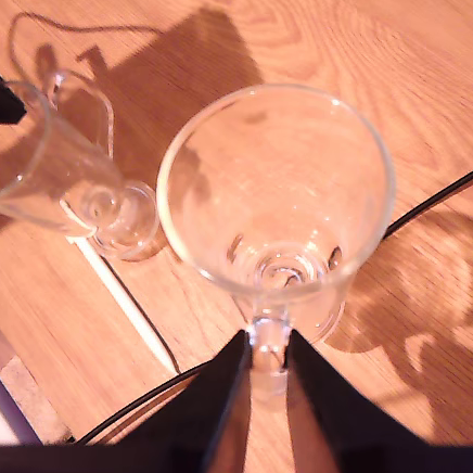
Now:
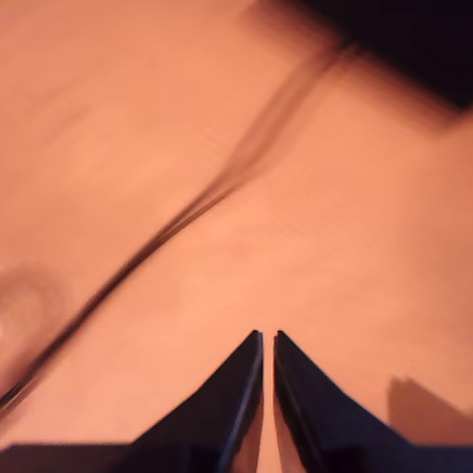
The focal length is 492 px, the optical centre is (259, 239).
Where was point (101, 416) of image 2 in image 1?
[362, 366]
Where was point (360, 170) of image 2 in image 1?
out of view
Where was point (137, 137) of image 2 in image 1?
[417, 80]
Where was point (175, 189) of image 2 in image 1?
[454, 150]
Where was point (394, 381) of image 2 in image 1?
out of view
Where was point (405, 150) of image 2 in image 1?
out of view
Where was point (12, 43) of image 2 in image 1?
out of view
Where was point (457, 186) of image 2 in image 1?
out of view
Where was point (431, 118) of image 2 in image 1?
out of view
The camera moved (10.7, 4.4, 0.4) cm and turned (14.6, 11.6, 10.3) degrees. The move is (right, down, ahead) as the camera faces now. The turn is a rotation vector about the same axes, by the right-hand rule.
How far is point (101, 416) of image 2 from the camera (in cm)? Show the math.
Match in image 1: (362, 366)
Lens distortion: small
Corrected for the turn = (362, 366) rotated by (-14.6, -11.6, -10.3) degrees = (300, 492)
Shift in x = 300 − 101 = 199 px
Pixels from centre = 300 − 259 = 41 px
Depth = (focal length × move right − pixels from centre × move ahead) / shift = (492 × 10.7 − 41 × 0.4) / 199 = (5264.4 − 16.4) / 199 = 5248 / 199 = 26.4 cm
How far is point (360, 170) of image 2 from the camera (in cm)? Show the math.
Match in image 1: out of view, so can't triangulate
Estimated depth ≈ 32.1 cm
